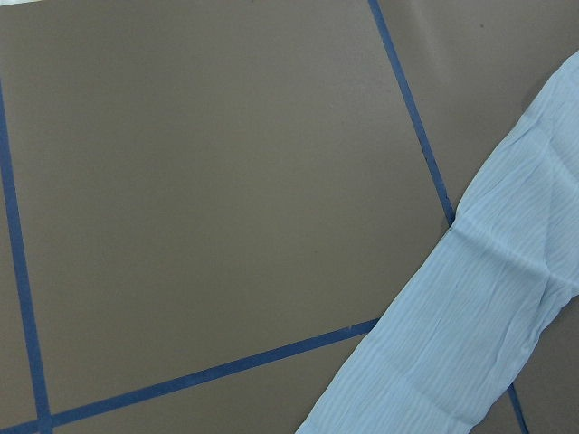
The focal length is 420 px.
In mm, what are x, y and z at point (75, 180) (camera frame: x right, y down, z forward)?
(-197, -36, 387)

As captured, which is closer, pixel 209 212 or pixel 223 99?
pixel 209 212

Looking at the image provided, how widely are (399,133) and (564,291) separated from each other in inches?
8.98

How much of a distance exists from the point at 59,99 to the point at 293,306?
29.8 centimetres

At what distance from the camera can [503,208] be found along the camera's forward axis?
17.03 inches

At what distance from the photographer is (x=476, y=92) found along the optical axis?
0.463m

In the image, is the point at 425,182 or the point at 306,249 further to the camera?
the point at 425,182

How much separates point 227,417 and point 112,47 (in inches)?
14.52

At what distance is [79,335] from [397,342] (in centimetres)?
28.1

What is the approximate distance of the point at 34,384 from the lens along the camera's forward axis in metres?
0.345

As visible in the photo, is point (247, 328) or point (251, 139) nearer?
point (247, 328)

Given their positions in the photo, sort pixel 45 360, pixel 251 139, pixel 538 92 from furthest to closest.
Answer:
pixel 538 92 → pixel 251 139 → pixel 45 360

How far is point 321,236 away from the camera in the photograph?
404 millimetres

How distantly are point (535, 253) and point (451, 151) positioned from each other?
0.435ft

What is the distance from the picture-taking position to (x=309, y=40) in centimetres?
45.2

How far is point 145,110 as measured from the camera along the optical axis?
0.410m

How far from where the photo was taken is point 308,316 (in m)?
0.385

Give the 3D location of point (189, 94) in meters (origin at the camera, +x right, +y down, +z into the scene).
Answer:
(-0.100, -0.125, 0.420)

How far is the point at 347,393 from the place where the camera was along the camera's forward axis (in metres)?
0.373

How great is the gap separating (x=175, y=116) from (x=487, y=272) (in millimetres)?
342

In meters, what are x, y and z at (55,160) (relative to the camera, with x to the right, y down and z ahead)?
(-0.217, -0.055, 0.389)

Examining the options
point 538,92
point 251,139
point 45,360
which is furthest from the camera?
point 538,92

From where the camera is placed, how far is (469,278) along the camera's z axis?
41.1 cm
